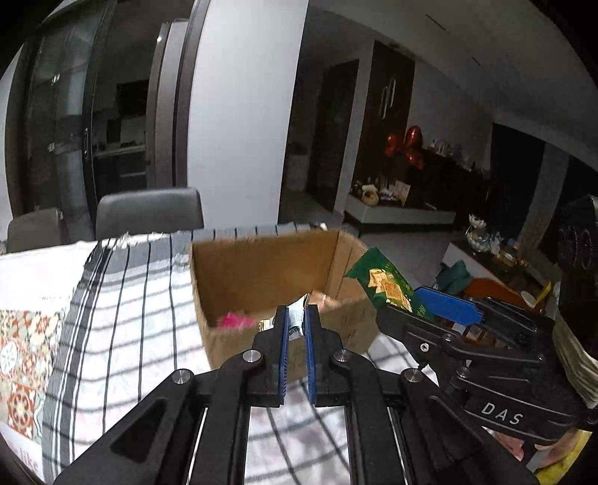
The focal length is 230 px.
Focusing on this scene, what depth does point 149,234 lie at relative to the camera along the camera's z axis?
55.6cm

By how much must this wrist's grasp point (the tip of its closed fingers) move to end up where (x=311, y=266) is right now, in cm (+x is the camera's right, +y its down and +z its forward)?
(2.4, -1.3, 24.8)

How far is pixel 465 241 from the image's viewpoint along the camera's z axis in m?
1.762

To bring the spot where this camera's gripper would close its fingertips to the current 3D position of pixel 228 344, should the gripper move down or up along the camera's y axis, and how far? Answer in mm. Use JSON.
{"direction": "down", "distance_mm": 42}

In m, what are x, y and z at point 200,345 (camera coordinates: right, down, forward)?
(-0.147, 0.140, 0.310)

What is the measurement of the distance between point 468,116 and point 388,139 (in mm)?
2037

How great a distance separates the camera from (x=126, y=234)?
52.7 cm

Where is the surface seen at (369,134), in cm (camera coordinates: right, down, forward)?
(80.5, -132.5, 221.2)

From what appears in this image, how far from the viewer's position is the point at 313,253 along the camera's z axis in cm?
36.3

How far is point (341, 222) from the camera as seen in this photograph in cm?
276.0

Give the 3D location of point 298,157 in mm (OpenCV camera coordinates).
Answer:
(25, -1504, 3354)

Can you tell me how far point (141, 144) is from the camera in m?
2.366

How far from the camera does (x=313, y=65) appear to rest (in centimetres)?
265.1

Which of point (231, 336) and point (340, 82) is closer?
point (231, 336)

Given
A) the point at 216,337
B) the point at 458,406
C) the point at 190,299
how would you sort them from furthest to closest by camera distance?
the point at 190,299 > the point at 216,337 > the point at 458,406

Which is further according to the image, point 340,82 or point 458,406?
point 340,82

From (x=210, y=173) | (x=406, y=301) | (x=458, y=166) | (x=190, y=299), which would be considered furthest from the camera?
(x=458, y=166)

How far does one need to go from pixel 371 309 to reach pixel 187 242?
19.38 inches

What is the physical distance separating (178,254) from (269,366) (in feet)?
1.668

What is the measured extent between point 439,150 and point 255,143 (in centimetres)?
274.6

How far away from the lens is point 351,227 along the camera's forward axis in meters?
2.602

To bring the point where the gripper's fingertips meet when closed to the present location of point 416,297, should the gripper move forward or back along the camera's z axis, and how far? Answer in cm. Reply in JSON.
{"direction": "forward", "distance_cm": 2.2}

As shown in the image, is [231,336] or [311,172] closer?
[231,336]

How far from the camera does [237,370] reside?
7.1cm

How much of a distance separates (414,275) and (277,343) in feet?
6.995

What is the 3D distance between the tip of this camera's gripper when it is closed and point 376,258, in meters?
0.071

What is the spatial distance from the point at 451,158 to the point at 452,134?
0.416 meters
